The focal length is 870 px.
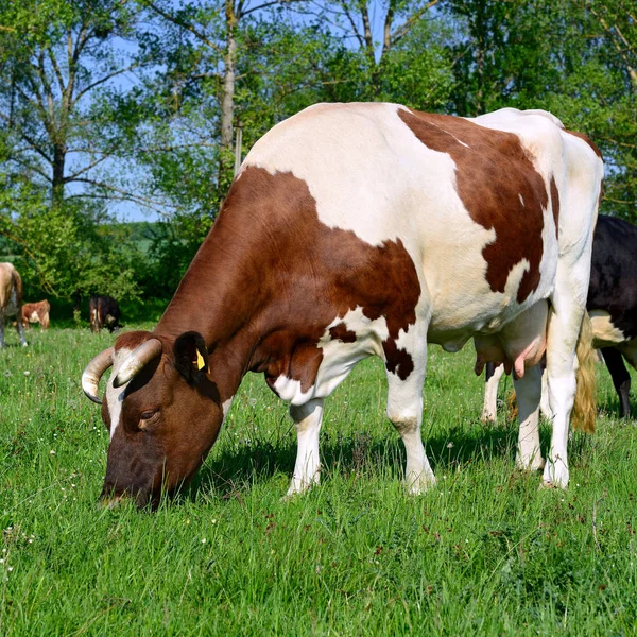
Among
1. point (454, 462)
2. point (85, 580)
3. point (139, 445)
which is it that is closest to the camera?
point (85, 580)

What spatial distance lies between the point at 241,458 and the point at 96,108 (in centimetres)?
3069

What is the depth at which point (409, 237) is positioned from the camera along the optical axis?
202 inches

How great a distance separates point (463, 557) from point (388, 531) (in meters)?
0.46

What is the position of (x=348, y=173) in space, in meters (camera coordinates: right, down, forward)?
(0.18, -0.86, 5.11)

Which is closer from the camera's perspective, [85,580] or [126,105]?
[85,580]

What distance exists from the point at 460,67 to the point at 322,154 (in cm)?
3320

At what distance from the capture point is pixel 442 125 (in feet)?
19.2

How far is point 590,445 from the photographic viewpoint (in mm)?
6797

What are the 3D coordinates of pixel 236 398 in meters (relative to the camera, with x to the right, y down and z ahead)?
(-0.79, 0.77, 8.27)

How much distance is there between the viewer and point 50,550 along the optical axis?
381 centimetres

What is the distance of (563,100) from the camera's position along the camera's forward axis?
28.0 metres

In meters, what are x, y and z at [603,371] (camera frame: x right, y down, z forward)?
(4.66, 0.86, 14.15)

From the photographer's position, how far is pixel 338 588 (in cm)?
346

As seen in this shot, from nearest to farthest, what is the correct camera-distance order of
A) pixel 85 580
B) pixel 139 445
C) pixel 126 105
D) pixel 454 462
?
pixel 85 580 → pixel 139 445 → pixel 454 462 → pixel 126 105

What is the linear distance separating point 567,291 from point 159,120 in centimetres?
2472

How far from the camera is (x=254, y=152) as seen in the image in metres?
5.27

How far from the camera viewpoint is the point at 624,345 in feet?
32.2

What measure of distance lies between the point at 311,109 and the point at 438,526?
9.10 ft

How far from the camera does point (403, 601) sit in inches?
127

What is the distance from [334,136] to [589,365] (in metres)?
3.12

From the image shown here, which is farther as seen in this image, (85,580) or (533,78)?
(533,78)

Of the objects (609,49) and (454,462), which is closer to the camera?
(454,462)
